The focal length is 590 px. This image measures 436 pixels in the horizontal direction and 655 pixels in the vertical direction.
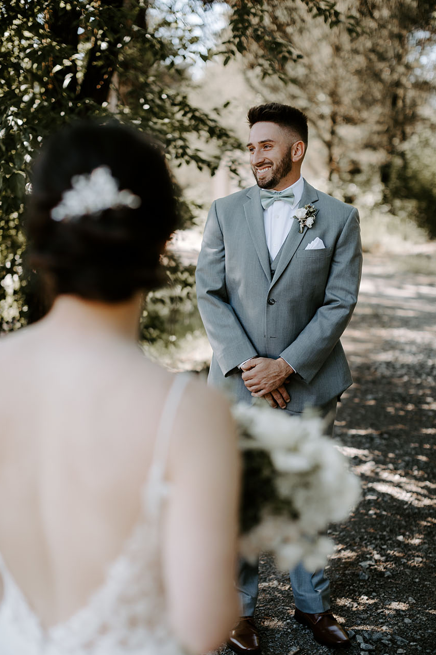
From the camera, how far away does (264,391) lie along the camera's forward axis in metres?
2.82

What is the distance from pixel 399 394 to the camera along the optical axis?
22.6 ft

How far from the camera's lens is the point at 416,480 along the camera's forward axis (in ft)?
15.5

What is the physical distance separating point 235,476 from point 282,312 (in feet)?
6.01

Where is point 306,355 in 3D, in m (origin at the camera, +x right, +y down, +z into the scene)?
(0.41, 0.13, 2.76)

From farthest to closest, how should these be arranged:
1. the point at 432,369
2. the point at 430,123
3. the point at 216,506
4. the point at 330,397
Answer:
1. the point at 430,123
2. the point at 432,369
3. the point at 330,397
4. the point at 216,506

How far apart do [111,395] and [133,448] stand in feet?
0.35

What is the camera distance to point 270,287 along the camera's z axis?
285 centimetres

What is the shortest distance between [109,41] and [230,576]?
389cm

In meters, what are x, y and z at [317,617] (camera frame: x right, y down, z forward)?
(0.49, 1.42, 2.90)

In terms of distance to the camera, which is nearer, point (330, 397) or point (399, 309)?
point (330, 397)

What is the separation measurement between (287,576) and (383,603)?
23.4 inches

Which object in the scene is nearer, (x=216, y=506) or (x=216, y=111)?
(x=216, y=506)

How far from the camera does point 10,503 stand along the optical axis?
1188 mm

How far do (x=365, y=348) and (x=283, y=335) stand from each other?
636 cm

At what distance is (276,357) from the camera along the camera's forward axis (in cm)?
288

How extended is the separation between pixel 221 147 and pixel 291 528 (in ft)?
12.7

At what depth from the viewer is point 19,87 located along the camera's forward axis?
12.3 ft

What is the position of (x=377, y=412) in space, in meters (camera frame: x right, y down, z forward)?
(1.69, 0.89, 6.28)

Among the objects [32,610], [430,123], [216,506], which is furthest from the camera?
[430,123]

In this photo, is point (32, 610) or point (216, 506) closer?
point (216, 506)

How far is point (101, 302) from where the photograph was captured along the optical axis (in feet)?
3.71

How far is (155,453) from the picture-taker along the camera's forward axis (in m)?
1.08
